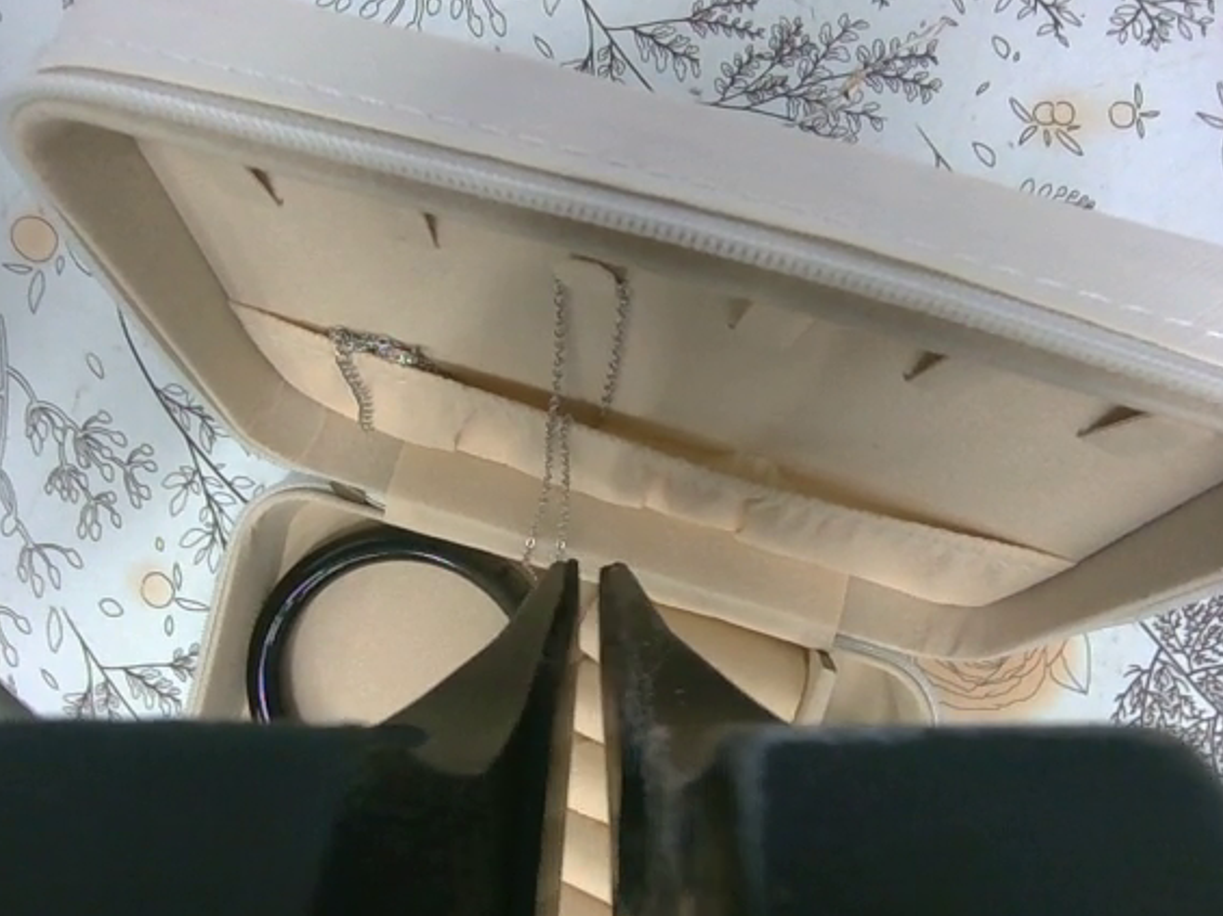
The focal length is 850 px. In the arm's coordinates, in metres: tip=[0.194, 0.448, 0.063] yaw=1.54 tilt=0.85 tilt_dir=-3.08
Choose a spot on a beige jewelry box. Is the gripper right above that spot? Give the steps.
Beige jewelry box: at (940, 414)
Spot straight below the gripper: (605, 564)
Offset right in the picture ≈ 0.050 m
Offset up in the picture ≈ 0.028 m
Picture right, in the arm's axes = (cos(yaw), sin(yaw)) = (cos(1.54), sin(1.54)) = (0.031, 1.000)
Picture up, in the arm's axes = (-sin(yaw), cos(yaw)) = (-1.000, 0.031)
Move = offset right × picture right + offset up × picture up = 0.050 × (0.031, 1.000) + 0.028 × (-1.000, 0.031) = (-0.026, 0.051) m
New position = tip + move = (0.194, 0.448) + (-0.026, 0.051) = (0.168, 0.499) m
Distance to move = √((-0.026)² + 0.051²) = 0.057 m
Lined up (within 0.02 m)? 0.057 ≥ 0.02, so no
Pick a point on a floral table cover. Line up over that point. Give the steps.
Floral table cover: at (1098, 79)
Spot straight below the gripper: (605, 564)
Offset right in the picture ≈ 0.108 m
Offset up in the picture ≈ 0.105 m
Picture right, in the arm's axes = (cos(yaw), sin(yaw)) = (cos(1.54), sin(1.54)) = (0.031, 1.000)
Picture up, in the arm's axes = (-sin(yaw), cos(yaw)) = (-1.000, 0.031)
Move = offset right × picture right + offset up × picture up = 0.108 × (0.031, 1.000) + 0.105 × (-1.000, 0.031) = (-0.102, 0.111) m
New position = tip + move = (0.194, 0.448) + (-0.102, 0.111) = (0.092, 0.559) m
Distance to move = √((-0.102)² + 0.111²) = 0.151 m
Lined up to begin with (within 0.02 m)? 0.151 ≥ 0.02, so no
